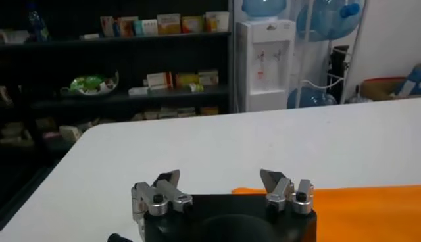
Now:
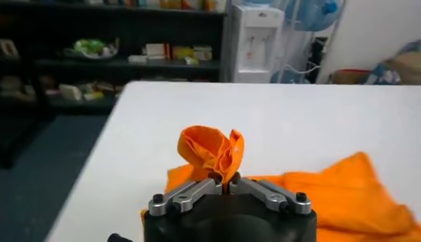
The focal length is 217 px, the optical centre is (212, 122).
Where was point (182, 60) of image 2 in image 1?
[186, 88]
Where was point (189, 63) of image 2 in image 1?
[194, 90]
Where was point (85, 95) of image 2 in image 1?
hidden
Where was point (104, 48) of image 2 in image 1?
[101, 84]
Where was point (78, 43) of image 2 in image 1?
[74, 81]
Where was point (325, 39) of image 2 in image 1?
[346, 47]
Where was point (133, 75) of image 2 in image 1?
[137, 108]
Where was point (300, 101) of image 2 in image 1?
[355, 133]
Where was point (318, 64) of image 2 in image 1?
[341, 75]
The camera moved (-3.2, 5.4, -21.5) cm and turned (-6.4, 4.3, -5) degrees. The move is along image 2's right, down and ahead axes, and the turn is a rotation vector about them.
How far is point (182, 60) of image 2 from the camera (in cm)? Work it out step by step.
In image 1: (186, 88)
Lens distortion: small
With the camera's turn undone = (186, 88) rotated by (6.4, -4.3, 5) degrees = (173, 59)
Shift in x = 173 − 182 = -9 px, too small to triangulate
Depth ≈ 172.5 cm
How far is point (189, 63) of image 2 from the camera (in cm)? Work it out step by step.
In image 1: (194, 90)
Lens distortion: small
With the camera's turn undone = (194, 90) rotated by (6.4, -4.3, 5) degrees = (181, 62)
Shift in x = 181 − 189 = -8 px, too small to triangulate
Depth ≈ 164.7 cm
